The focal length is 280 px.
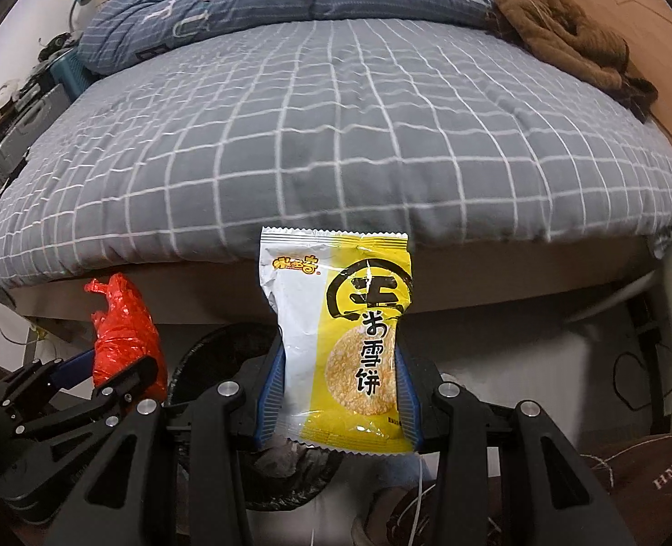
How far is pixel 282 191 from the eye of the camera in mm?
196

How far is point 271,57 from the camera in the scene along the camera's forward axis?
34.1 centimetres

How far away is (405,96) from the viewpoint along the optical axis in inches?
9.34

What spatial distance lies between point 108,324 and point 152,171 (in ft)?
0.45

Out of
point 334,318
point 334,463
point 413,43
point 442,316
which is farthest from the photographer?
point 442,316

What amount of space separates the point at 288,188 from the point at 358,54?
29.9 centimetres

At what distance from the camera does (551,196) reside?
190 millimetres

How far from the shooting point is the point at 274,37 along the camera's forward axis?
470mm

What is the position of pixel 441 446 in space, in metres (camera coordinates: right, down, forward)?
(0.028, 0.047, 0.061)

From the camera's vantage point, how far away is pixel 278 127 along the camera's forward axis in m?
0.20

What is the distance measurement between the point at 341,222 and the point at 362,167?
4.4 cm

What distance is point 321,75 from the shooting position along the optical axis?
27.4 cm

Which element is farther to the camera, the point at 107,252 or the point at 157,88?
the point at 157,88

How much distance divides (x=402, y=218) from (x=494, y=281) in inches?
8.61

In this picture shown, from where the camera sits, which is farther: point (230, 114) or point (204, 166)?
point (230, 114)

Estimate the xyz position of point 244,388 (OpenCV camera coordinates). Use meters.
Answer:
(-0.028, 0.035, 0.076)

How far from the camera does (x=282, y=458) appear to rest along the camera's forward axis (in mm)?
392

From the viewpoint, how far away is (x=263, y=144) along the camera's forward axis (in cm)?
19.7

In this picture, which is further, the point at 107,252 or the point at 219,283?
the point at 219,283

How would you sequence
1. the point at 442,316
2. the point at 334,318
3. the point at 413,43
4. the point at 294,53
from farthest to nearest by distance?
1. the point at 442,316
2. the point at 413,43
3. the point at 294,53
4. the point at 334,318

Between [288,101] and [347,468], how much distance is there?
2.097 feet

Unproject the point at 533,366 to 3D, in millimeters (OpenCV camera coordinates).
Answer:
(503, 243, 559)

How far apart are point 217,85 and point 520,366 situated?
840 millimetres
